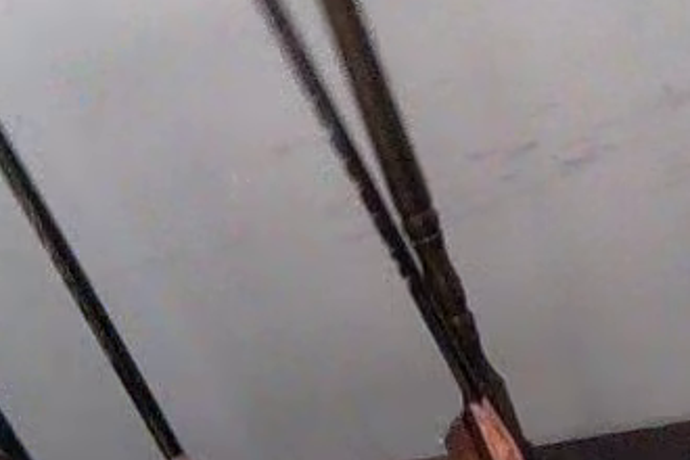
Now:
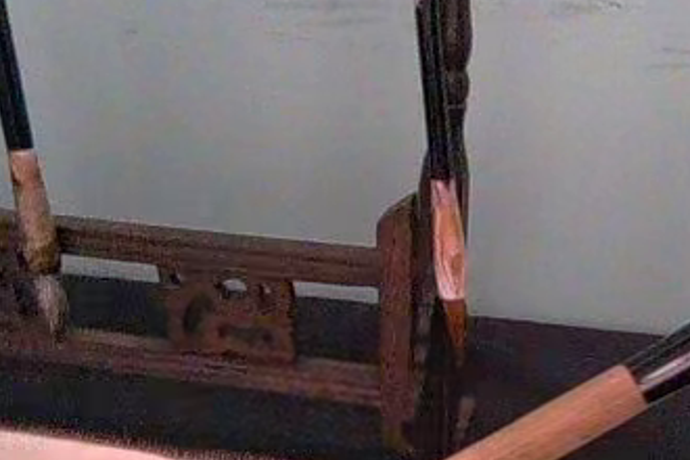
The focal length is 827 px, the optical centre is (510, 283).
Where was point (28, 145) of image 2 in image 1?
[179, 451]
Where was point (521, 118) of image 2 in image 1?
[568, 263]
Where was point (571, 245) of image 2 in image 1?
[652, 353]
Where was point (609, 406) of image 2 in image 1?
out of view
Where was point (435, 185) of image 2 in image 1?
[472, 407]
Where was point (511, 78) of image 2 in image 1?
[547, 234]
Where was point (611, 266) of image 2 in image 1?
out of view
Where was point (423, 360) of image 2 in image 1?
out of view
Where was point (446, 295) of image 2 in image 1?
out of view
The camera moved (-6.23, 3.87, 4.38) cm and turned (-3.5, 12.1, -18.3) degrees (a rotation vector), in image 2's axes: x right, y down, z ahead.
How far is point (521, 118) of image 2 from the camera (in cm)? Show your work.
Same point in image 1: (568, 263)
Lens distortion: small
With the camera's turn undone = (568, 263) rotated by (3.5, -12.1, 18.3) degrees = (407, 204)
Shift in x = 407 − 521 = -114 px
Pixels from centre = 407 − 510 = -103 px
Depth = (focal length × move right − pixels from centre × move ahead) ÷ shift = (827 × (-6.23) − (-103) × 4.38) ÷ (-114) = (-5152.21 − (-451.14)) ÷ (-114) = -4701.07 ÷ (-114) = 41.2 cm
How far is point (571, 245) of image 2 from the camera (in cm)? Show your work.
Same point in image 1: (652, 353)
Lens distortion: small
With the camera's turn undone = (652, 353) rotated by (3.5, -12.1, 18.3) degrees = (458, 315)
Shift in x = 458 − 571 = -113 px
Pixels from centre = 458 − 510 = -52 px
Depth = (focal length × move right − pixels from centre × move ahead) ÷ shift = (827 × (-6.23) − (-52) × 4.38) ÷ (-113) = (-5152.21 − (-227.76)) ÷ (-113) = -4924.45 ÷ (-113) = 43.6 cm
